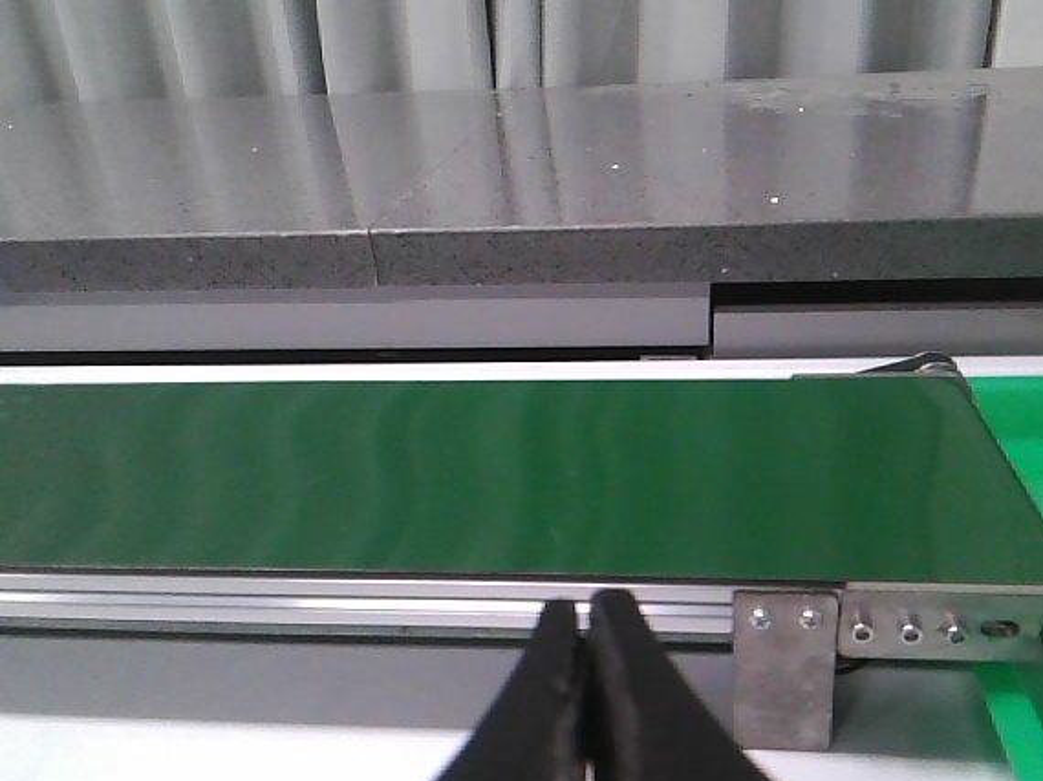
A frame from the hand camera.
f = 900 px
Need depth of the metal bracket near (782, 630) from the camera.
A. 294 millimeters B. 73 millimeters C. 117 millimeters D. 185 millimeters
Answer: A.
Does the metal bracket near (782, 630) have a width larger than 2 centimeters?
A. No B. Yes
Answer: B.
